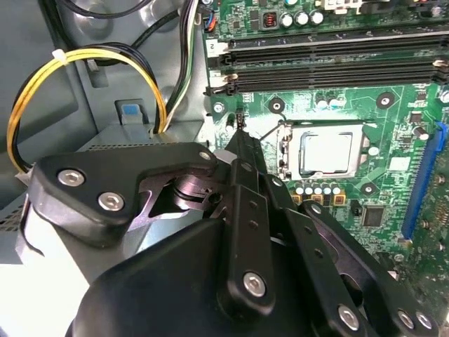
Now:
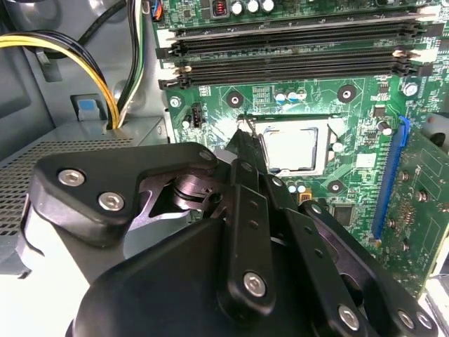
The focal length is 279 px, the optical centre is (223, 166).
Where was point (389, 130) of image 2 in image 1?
[426, 136]
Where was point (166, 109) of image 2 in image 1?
[208, 114]
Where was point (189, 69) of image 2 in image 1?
[235, 76]
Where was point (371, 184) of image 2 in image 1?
[403, 187]
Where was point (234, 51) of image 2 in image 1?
[279, 60]
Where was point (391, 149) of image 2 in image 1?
[426, 153]
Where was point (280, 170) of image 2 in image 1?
[313, 172]
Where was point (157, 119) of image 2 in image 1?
[199, 123]
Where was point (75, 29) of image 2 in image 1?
[125, 38]
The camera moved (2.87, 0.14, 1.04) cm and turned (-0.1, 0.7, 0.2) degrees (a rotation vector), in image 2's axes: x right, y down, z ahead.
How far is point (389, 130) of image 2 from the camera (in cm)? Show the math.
Match in image 1: (426, 136)
Lens distortion: small
With the camera's turn undone = (426, 136) rotated by (0.1, -0.7, -0.2) degrees = (421, 135)
Parallax in x = 421 - 389 = 32 px
Pixels from centre = 421 - 223 = 198 px
Depth = (focal length * move right - pixels from centre * move ahead) / parallax = (279 * 2.87 - 198 * 1.04) / 32 = (800.73 - 205.92) / 32 = 594.81 / 32 = 18.6 cm
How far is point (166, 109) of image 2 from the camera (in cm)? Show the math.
Match in image 1: (208, 114)
Lens distortion: small
With the camera's turn undone = (208, 114) rotated by (0.1, -0.7, -0.2) degrees = (204, 114)
Parallax in x = 204 - 166 = 38 px
Pixels from centre = 204 - 223 = -19 px
Depth = (focal length * move right - pixels from centre * move ahead) / parallax = (279 * 2.87 - (-19) * 1.04) / 38 = (800.73 - (-19.76)) / 38 = 820.49 / 38 = 21.6 cm
